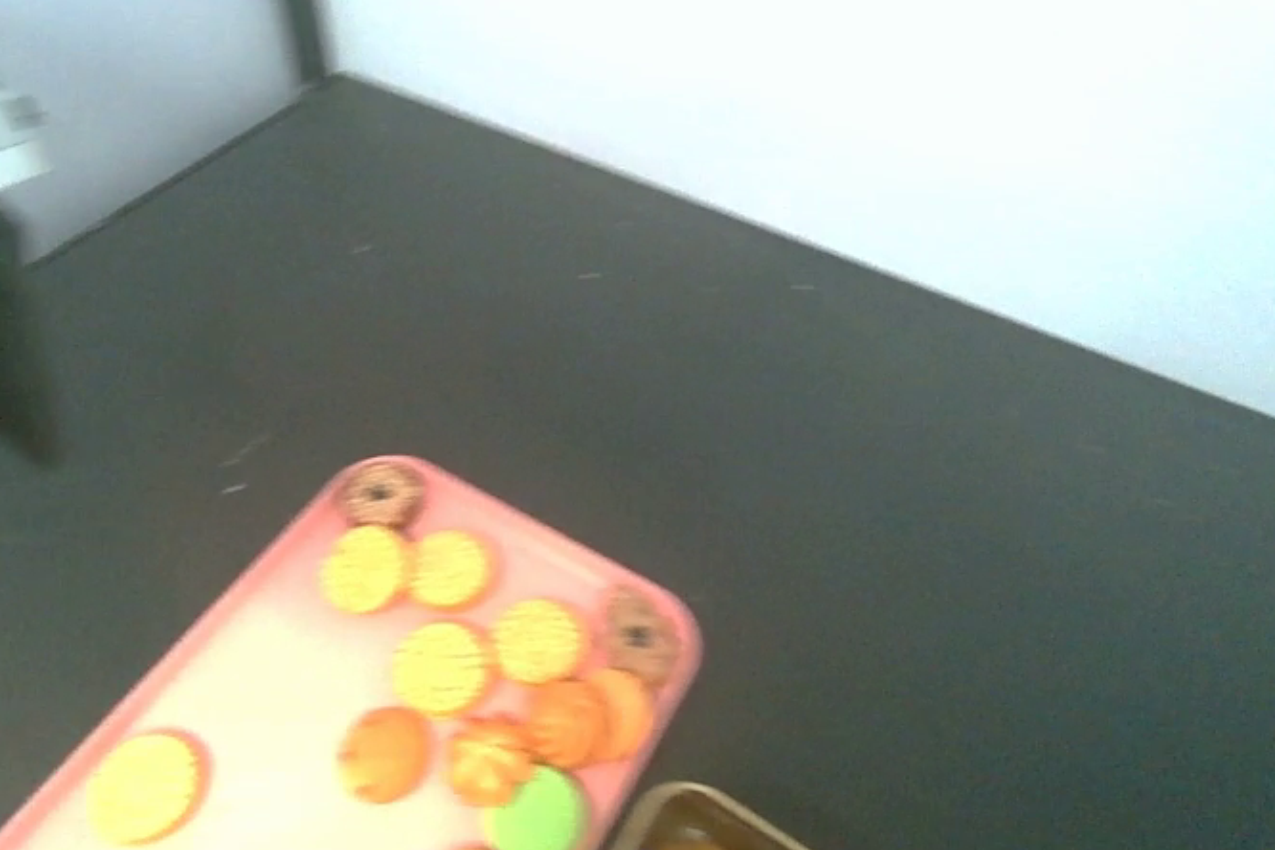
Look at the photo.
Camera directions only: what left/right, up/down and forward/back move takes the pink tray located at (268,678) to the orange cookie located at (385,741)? right by 6.2 centimetres; down by 2.2 centimetres; back by 2.7 centimetres
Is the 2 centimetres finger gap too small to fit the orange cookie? yes
